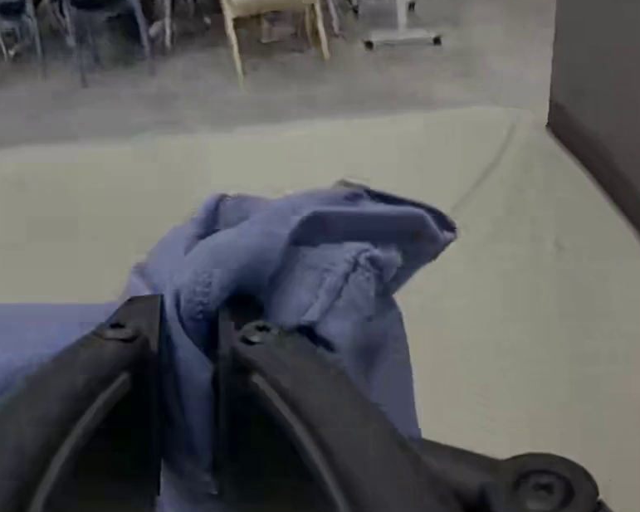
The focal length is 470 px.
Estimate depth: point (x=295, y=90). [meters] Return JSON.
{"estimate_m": 2.314}
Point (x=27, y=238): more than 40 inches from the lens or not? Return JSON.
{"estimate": false}
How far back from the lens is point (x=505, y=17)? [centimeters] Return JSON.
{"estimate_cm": 306.5}
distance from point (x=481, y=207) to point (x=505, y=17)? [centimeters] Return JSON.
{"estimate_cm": 294.9}
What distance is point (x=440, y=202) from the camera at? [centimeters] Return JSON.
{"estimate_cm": 84.5}
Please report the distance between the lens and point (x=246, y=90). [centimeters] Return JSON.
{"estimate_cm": 234.9}
